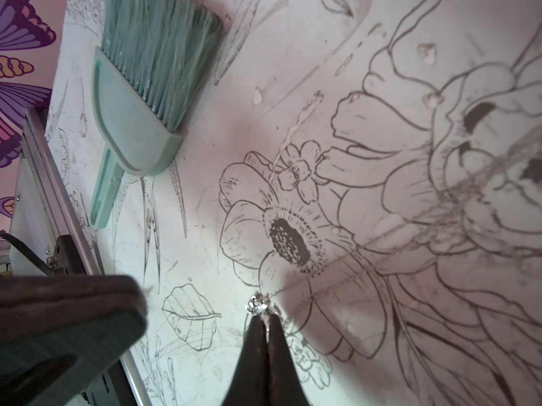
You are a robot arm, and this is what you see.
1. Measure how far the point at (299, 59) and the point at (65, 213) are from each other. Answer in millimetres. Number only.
308
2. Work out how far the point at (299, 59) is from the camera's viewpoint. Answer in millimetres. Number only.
97
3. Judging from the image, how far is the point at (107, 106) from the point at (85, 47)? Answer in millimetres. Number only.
84
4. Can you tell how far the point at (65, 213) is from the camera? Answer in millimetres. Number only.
258
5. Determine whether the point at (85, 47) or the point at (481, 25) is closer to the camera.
point at (481, 25)
